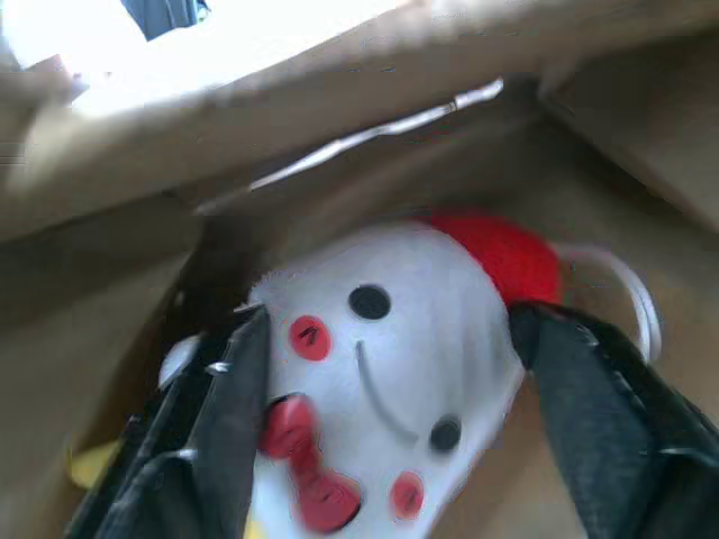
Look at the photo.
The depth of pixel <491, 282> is 11.2 cm.
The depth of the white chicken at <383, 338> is 10.0 cm.
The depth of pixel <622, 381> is 7.0 cm.
